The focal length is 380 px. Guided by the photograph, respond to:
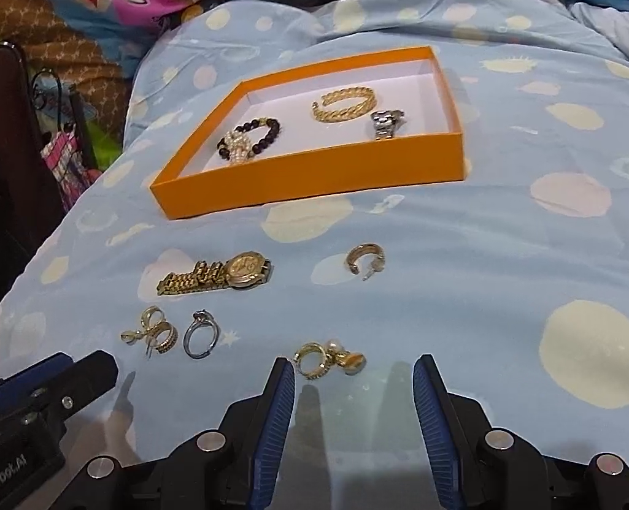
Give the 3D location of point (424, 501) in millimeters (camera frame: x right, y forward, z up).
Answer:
(33, 97, -77)

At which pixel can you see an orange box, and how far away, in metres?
(307, 182), 0.223 metres

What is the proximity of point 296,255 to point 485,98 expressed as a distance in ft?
0.718

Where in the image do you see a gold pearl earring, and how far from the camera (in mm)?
(326, 358), 143 mm

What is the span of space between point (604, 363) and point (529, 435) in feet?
0.134

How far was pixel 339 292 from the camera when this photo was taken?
16.8cm

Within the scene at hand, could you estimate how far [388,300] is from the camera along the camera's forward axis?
6.18 inches

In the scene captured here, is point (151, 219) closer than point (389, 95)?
Yes

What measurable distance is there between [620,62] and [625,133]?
20.5 centimetres

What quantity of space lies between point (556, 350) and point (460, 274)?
0.053 m

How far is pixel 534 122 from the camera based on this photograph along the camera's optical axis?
23.2 centimetres

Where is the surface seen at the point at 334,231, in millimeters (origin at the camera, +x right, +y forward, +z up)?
(10, 198, 12)

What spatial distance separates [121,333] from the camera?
19.4 centimetres

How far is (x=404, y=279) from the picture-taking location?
0.162 m

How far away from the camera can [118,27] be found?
0.563m

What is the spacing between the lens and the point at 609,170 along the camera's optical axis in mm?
176

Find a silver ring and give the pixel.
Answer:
[197, 335]

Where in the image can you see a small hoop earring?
(366, 255)

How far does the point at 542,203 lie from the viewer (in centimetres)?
17.1

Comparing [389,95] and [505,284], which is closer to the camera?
[505,284]

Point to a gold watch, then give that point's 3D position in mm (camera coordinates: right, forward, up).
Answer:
[216, 274], at (-53, 200, -10)

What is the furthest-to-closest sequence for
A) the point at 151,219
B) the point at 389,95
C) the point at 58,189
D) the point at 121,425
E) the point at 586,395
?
the point at 58,189, the point at 389,95, the point at 151,219, the point at 121,425, the point at 586,395
